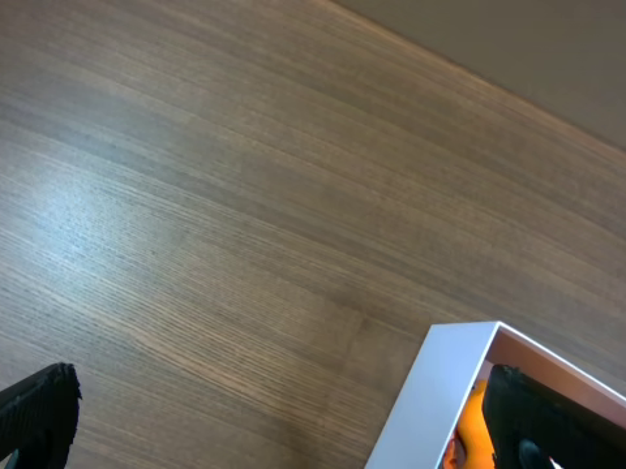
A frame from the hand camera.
I need to know: is the point at (108, 170) nearer the camera than the point at (600, 106) is? Write 1 for yes and 0 for no. 1
Am I right that the point at (420, 237) is closer to the camera than the point at (48, 312), or not? Write 1 for yes and 0 for no. 0
Say the depth of the point at (500, 50). The depth is 42 cm.
Estimate the camera's range to the point at (31, 129). Estimated at 34 cm.
Taking 70 cm as the threshold, is the point at (434, 315) beyond it from the camera? Write 1 for yes and 0 for no. 0
What's the 3D distance the point at (48, 312) to the point at (600, 106)? They're about 53 cm apart.
